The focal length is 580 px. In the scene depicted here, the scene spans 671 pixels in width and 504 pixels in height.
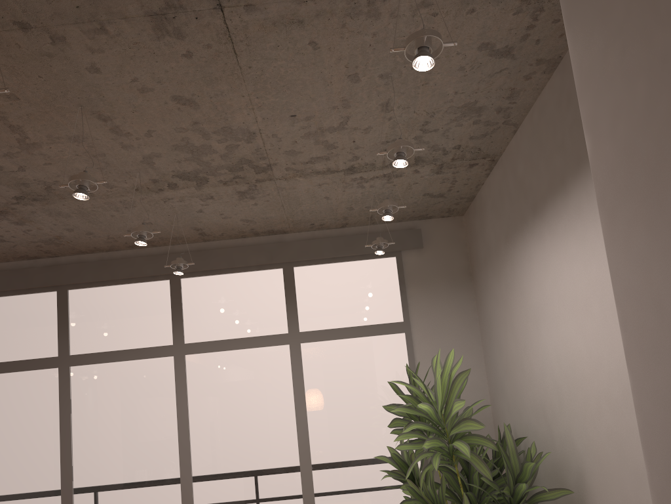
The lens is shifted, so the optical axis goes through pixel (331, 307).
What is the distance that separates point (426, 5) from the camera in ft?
7.77

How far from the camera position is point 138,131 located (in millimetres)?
3152

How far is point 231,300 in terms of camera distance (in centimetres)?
515

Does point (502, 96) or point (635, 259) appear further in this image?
point (502, 96)

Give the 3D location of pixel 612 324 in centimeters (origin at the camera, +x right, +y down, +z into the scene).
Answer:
(127, 7, 262)

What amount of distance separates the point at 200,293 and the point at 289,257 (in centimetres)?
86

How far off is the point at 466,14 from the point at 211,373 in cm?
355

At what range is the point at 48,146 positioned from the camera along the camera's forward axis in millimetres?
3218

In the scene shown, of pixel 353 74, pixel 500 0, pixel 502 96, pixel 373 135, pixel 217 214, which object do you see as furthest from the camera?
pixel 217 214

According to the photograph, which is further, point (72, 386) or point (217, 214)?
point (72, 386)

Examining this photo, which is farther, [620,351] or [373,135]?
[373,135]

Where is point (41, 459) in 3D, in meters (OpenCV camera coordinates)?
(-2.49, 1.30, 4.96)

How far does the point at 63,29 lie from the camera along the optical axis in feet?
7.53

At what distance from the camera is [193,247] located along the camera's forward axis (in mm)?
5247

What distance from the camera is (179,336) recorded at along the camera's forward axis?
5.10 m

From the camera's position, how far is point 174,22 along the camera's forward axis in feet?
7.61

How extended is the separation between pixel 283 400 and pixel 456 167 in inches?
94.2

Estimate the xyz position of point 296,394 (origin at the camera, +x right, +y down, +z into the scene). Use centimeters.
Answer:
(-30, 74, 500)

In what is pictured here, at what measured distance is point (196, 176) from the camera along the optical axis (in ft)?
12.5

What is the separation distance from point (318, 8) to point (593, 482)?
263 cm

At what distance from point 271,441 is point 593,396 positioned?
2.83 meters

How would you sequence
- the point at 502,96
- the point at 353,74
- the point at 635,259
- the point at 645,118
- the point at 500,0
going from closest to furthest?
the point at 645,118 → the point at 635,259 → the point at 500,0 → the point at 353,74 → the point at 502,96

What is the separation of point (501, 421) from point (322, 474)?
5.08ft
